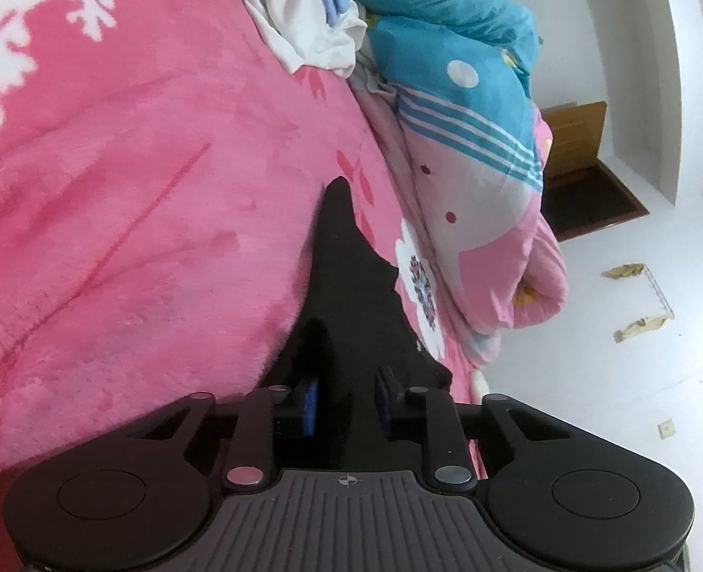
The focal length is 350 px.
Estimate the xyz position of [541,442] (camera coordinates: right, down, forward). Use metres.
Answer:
(0.044, 0.036, 0.067)

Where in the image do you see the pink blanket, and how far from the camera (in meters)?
(137, 194), 0.093 meters

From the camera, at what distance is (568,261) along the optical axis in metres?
1.957

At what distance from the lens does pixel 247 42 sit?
0.216 meters

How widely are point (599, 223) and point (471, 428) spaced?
262.1 cm

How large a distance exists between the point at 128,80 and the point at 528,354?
1984 millimetres

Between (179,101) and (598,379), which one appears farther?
(598,379)

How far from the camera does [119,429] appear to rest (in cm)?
6.9

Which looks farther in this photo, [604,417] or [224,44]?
[604,417]

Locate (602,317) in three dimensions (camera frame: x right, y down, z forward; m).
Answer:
(1.404, 0.171, 1.605)

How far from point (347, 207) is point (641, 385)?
6.022 feet

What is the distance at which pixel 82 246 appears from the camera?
0.232 feet

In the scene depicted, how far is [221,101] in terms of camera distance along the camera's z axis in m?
0.152

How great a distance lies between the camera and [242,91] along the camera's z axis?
0.585 ft

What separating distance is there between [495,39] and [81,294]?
75.0 cm

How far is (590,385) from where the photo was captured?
56.14 inches

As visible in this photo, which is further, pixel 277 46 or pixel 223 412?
pixel 277 46

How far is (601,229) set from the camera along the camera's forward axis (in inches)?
77.47
